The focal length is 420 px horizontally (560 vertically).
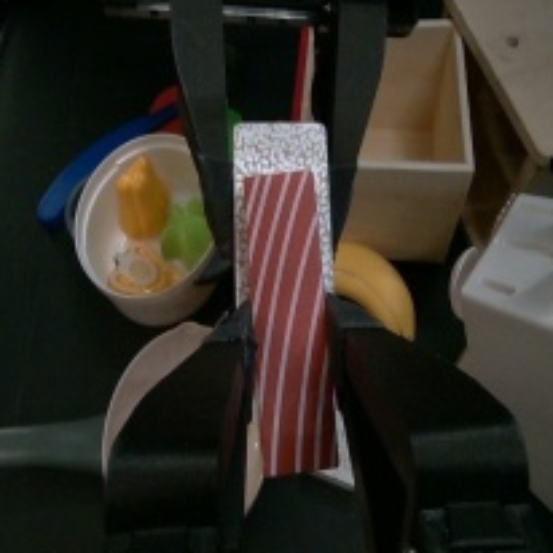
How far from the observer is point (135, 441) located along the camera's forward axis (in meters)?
0.077

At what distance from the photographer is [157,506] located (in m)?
0.071

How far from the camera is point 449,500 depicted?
0.237 feet

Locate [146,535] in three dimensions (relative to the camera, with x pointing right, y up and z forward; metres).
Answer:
(-0.022, -0.033, 0.071)

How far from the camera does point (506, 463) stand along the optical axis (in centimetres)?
7.2

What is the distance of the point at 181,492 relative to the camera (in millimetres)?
71

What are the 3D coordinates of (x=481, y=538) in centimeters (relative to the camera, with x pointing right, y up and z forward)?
(3.4, -3.3, 7.0)

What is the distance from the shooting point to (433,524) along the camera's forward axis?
7.2 cm

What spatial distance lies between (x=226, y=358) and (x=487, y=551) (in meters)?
0.062

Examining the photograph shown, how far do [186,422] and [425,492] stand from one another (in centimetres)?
4.4

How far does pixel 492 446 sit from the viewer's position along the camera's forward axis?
2.88 inches

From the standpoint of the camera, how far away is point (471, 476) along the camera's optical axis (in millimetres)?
72

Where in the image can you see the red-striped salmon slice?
[283,304]

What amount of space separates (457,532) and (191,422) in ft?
0.161
